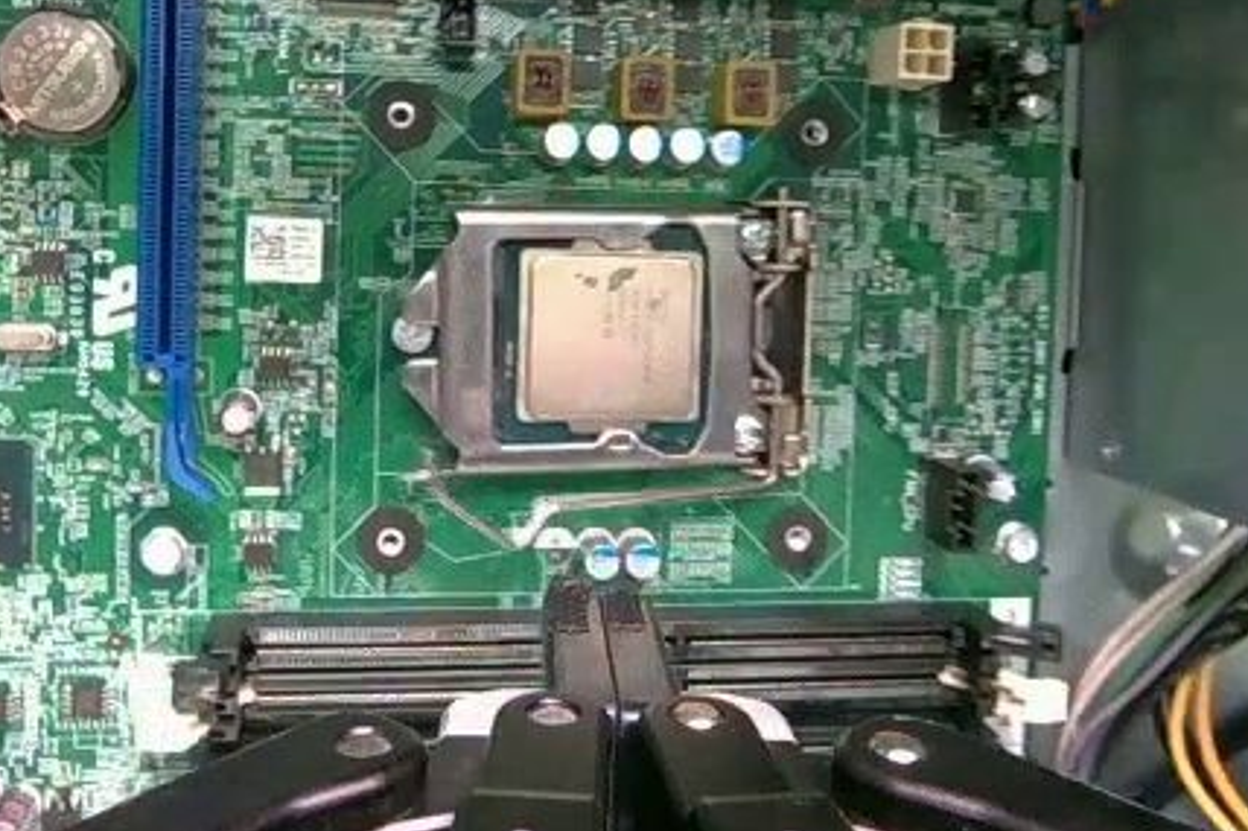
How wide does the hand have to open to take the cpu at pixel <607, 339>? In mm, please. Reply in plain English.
From the image, the width of the cpu at pixel <607, 339> is estimated at 32 mm.
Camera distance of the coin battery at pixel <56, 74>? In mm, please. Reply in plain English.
From the lens, the coin battery at pixel <56, 74> is about 188 mm away.
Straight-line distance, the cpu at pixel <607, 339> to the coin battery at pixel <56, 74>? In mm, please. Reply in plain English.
The cpu at pixel <607, 339> and the coin battery at pixel <56, 74> are 102 mm apart.
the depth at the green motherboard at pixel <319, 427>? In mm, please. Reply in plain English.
The depth of the green motherboard at pixel <319, 427> is 202 mm.
